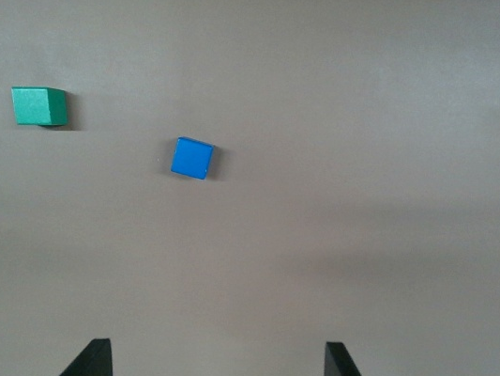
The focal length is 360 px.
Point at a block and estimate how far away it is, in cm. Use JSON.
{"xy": [38, 105], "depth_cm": 48.4}
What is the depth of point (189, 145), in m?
0.506
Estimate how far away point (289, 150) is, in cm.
55.7
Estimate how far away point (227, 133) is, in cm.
54.8
